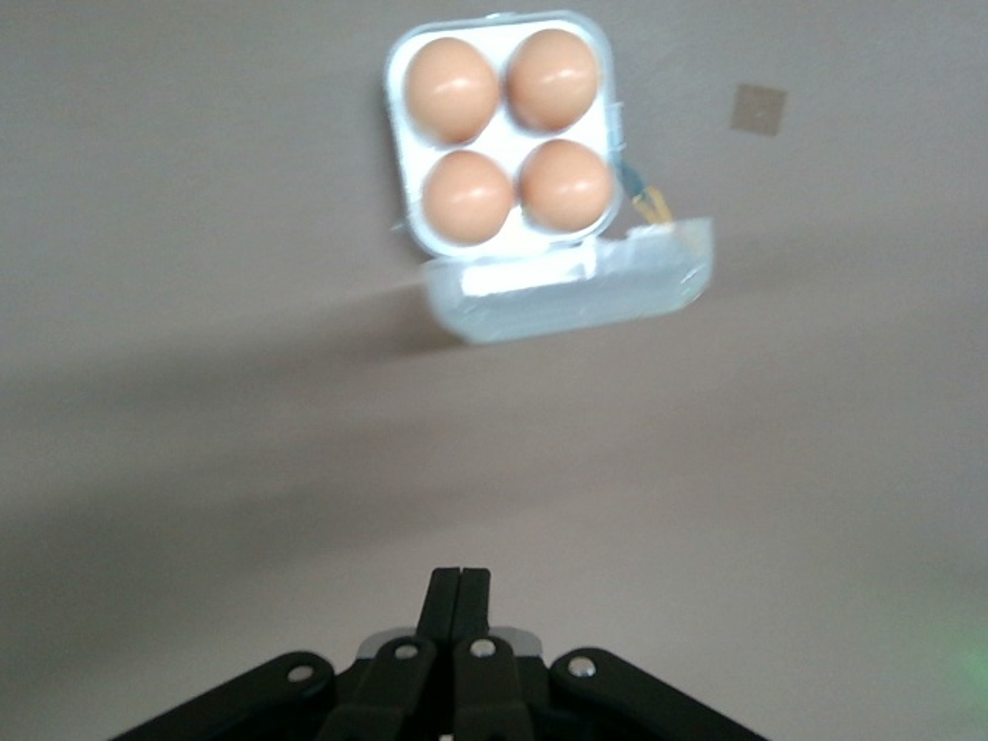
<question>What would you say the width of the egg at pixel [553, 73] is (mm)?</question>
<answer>approximately 39 millimeters</answer>
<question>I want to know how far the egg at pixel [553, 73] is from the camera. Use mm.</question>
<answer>approximately 252 millimeters</answer>
